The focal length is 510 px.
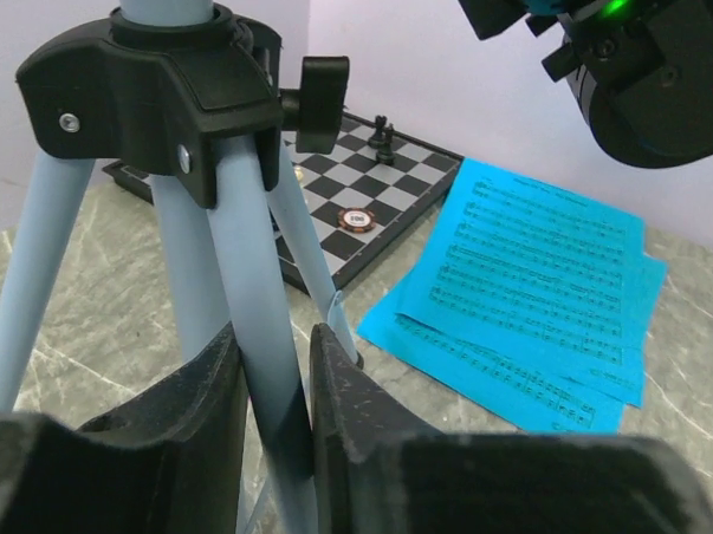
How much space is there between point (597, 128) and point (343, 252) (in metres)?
0.311

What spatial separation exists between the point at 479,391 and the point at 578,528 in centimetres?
39.6

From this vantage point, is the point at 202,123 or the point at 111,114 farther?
the point at 111,114

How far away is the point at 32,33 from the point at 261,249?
1.527 ft

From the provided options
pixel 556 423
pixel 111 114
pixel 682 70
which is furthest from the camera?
pixel 556 423

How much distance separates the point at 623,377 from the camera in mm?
440

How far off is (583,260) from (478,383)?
21.8cm

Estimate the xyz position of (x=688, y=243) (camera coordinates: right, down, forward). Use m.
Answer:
(0.370, -0.026, 0.609)

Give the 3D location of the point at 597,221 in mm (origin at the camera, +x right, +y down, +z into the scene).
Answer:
(268, -51, 601)

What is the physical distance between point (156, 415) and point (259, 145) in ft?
0.246

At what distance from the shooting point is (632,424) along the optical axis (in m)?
0.410

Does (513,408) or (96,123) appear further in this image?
(513,408)

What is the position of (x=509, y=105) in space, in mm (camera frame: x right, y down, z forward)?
(193, -207, 679)

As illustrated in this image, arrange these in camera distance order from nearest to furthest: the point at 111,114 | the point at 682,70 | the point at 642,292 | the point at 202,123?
the point at 202,123, the point at 111,114, the point at 682,70, the point at 642,292

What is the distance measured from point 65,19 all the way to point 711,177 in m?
0.696

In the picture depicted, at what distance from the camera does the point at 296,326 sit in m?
0.441

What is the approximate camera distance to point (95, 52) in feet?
0.412

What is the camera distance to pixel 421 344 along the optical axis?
0.438 meters

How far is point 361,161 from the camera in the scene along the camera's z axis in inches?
24.56

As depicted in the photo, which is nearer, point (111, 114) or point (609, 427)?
point (111, 114)

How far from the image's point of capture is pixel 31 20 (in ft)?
1.420

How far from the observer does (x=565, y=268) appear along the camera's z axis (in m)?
0.541

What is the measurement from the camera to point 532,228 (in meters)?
0.578
